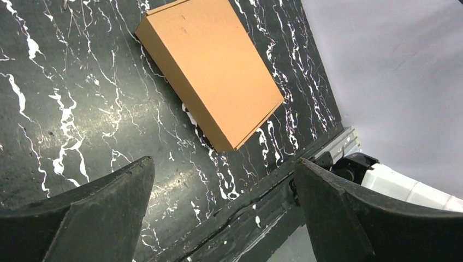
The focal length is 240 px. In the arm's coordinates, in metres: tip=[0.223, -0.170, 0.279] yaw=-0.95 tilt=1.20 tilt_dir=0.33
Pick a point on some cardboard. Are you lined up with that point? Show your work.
Cardboard: pixel (190, 32)
Going straight down, the gripper lands at: (119, 175)
Offset right in the picture ≈ 0.070 m
Offset up in the picture ≈ 0.236 m
Picture right, in the arm's axes = (cos(yaw), sin(yaw)) = (cos(-0.95), sin(-0.95)) = (0.582, -0.813)
Picture up, in the arm's axes = (-sin(yaw), cos(yaw)) = (0.813, 0.582)
Move = offset right * picture right + offset up * picture up = 0.070 * (0.582, -0.813) + 0.236 * (0.813, 0.582) = (0.233, 0.080) m
Target = tip + move = (0.223, -0.170) + (0.233, 0.080) = (0.456, -0.090) m
Length of the move = sqrt(0.233^2 + 0.080^2) = 0.246 m
Lined up (within 0.02 m)? 0.246 >= 0.02, so no
